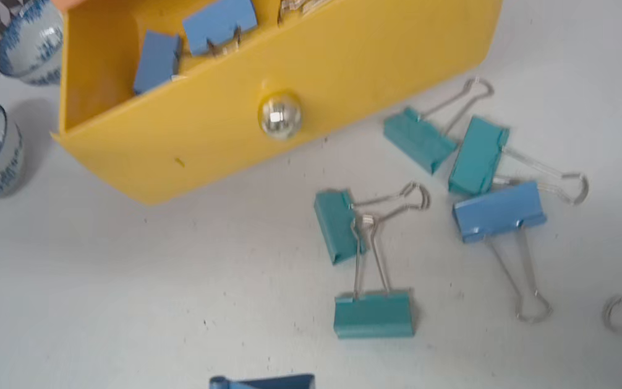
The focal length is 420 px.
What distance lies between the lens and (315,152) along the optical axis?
1.140 ft

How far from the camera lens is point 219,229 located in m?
0.34

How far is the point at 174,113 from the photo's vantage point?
0.654 ft

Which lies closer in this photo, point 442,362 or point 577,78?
point 442,362

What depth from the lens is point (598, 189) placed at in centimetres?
29.5

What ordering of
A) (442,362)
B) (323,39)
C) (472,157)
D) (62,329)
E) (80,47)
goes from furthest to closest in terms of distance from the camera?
1. (62,329)
2. (472,157)
3. (442,362)
4. (80,47)
5. (323,39)

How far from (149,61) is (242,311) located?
185 mm

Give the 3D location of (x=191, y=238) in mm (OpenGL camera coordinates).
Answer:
(-102, -35, -343)

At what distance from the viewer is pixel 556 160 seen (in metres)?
0.31

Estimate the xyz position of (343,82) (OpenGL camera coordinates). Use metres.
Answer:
(0.015, 0.052, -0.218)

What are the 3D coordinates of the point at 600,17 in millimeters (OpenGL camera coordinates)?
(198, 117, -341)

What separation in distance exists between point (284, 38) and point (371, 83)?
2.32 inches

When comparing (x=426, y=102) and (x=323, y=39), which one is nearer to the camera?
(x=323, y=39)

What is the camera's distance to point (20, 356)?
1.104ft

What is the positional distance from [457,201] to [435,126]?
52 millimetres

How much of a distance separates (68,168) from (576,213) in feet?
1.43

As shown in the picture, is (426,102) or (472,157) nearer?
(472,157)

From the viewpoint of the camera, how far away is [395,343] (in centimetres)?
28.2

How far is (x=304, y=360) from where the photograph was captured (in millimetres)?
289

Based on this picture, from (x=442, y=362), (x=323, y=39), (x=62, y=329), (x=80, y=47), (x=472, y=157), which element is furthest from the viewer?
(x=62, y=329)

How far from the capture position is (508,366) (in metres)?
0.27

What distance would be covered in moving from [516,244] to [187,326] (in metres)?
0.23

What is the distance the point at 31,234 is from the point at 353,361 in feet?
1.12
